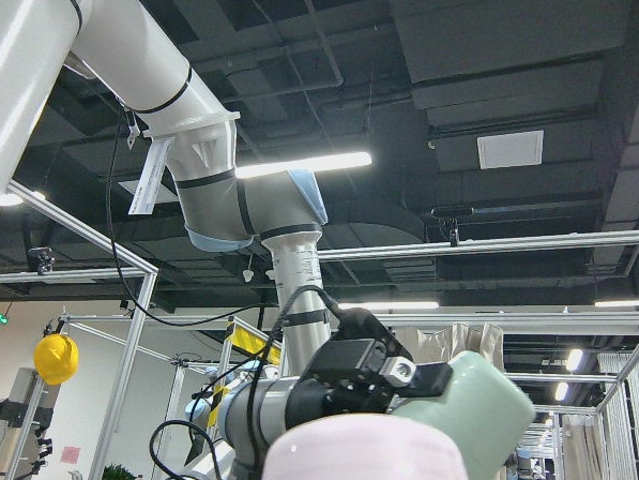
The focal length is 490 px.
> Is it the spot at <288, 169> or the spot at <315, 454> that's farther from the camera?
The spot at <288, 169>
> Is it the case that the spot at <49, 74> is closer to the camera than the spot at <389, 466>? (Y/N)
N
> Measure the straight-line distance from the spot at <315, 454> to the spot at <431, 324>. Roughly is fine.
196 cm
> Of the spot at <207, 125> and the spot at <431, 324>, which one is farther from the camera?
The spot at <431, 324>
